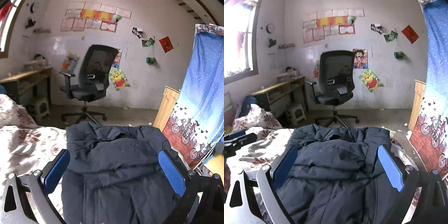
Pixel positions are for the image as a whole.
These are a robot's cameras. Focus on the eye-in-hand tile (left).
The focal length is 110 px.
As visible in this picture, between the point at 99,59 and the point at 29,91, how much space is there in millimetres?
1318

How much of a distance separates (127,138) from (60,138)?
13.25 inches

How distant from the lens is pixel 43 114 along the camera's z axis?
1342 mm

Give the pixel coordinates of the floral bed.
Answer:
[18, 144]

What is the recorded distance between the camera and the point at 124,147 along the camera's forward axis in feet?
1.269

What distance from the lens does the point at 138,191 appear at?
26.0 centimetres

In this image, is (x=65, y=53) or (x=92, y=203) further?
(x=65, y=53)

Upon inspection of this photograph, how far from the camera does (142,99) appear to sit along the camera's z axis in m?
2.236

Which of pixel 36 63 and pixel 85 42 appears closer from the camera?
pixel 36 63

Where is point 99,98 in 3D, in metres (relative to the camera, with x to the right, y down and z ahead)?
(-0.140, -0.144, 1.148)

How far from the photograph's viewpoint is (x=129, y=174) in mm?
310

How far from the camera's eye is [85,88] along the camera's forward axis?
100.3 cm

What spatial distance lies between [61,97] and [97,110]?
28.62 inches

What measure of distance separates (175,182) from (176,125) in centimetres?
112.7

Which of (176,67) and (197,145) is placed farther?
(176,67)

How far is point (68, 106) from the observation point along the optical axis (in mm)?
1828

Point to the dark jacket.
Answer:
(116, 165)

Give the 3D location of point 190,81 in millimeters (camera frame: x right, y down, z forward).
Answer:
(784, -324, 822)

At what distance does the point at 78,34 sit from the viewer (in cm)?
137.1
